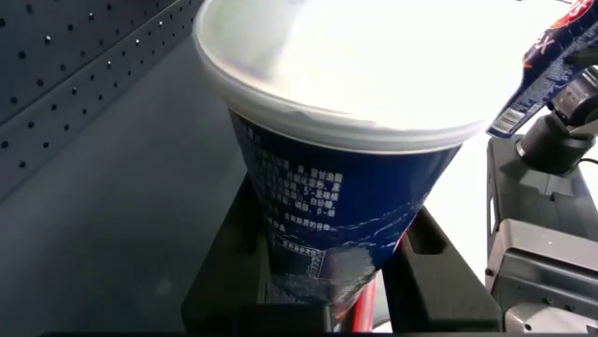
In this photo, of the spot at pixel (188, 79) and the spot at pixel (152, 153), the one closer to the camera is the spot at pixel (152, 153).
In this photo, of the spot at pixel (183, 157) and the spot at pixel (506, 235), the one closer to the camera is the spot at pixel (183, 157).
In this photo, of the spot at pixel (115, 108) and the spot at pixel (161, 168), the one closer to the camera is the spot at pixel (161, 168).
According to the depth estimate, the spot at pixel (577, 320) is 36.6 cm from the camera.
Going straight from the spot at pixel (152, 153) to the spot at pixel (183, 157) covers 3.2 cm.
